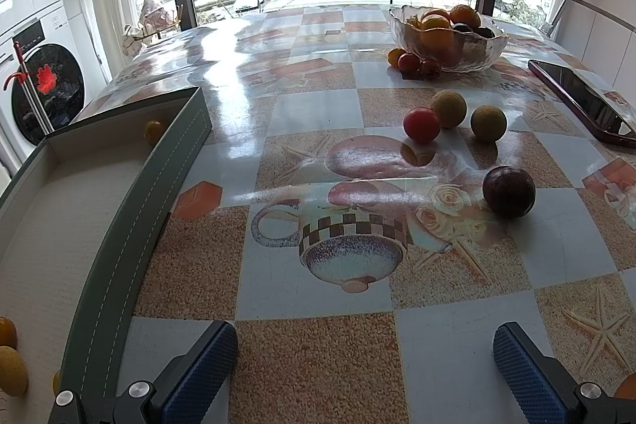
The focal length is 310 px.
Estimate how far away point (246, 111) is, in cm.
21.2
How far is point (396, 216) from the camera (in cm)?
14.8
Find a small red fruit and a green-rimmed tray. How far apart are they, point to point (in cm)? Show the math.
Small red fruit: pixel (421, 124), depth ≈ 17.2 cm
Green-rimmed tray: pixel (127, 244), depth ≈ 10.9 cm
Difference in the image plane ≈ 15.6 cm
Depth difference = 17.2 - 10.9 = 6.3 cm
Distance = √(difference in the image plane² + depth difference²) = √(15.6² + 6.3²) = 16.8 cm
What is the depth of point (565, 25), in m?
1.20
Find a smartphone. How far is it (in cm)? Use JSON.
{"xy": [583, 101], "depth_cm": 23.8}
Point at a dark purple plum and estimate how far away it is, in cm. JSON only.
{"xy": [508, 191], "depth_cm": 13.5}
